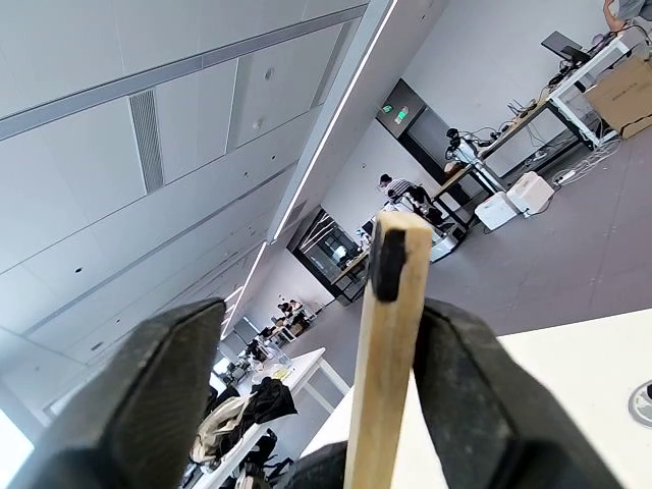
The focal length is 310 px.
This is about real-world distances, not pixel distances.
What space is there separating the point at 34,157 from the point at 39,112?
26.8 cm

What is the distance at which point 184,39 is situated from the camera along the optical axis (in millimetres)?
1842

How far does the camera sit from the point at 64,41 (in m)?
1.404

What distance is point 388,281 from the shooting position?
0.074 metres

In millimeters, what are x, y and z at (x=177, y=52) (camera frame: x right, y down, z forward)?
(-874, -1308, 1868)

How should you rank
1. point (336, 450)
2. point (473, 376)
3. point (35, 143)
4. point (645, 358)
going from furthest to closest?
point (35, 143)
point (645, 358)
point (336, 450)
point (473, 376)

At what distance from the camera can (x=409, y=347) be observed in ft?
0.259

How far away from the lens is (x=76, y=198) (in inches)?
80.94

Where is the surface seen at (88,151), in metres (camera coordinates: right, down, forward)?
(-1.431, -0.717, 1.886)

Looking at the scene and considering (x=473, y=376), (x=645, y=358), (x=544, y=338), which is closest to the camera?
(x=473, y=376)

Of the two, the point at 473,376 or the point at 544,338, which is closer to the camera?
the point at 473,376

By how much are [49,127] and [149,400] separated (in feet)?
7.390

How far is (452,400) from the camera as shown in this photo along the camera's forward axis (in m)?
0.067

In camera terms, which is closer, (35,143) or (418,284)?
(418,284)

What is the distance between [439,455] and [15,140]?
2282mm

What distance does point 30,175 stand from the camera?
1729mm

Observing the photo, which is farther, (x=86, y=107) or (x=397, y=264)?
(x=86, y=107)

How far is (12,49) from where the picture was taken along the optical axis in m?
1.274

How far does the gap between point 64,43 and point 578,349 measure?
2.164m

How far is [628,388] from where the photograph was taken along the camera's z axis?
295mm

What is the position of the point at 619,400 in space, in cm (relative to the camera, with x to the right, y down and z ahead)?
(28.7, 12.8, 29.3)

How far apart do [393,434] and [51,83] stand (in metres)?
2.160
